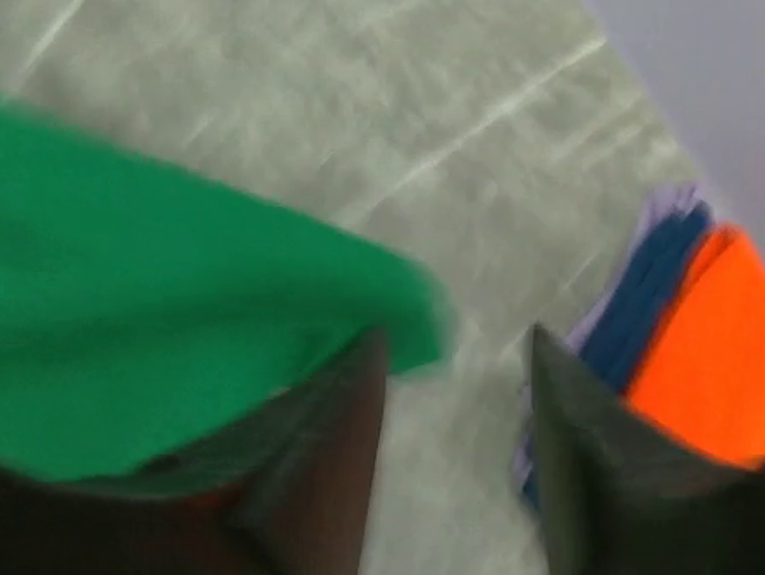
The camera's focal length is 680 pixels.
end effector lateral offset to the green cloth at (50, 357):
Left by 16.9 centimeters
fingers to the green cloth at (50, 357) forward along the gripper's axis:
6.1 centimeters
